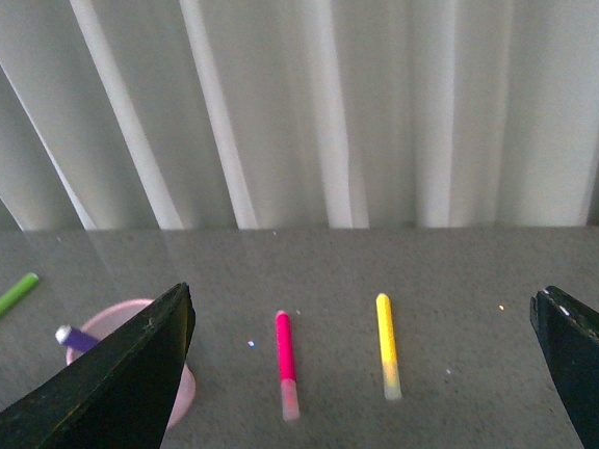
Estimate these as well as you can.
Input: From the camera's view, can you rule out the pink pen near (283, 323) being to the left of the purple pen near (70, 337)?
Output: yes
Input: Is the list [the pink pen near (283, 323), the cup] already sorted by image x from largest to smallest, with x growing rightward?
Output: yes
Input: Which way should a virtual pan shift the view, right or left, so that the purple pen near (70, 337) drifts toward the edge?
Output: right
Input: After spinning the image half a turn, is the cup on the right-hand side?
Output: yes
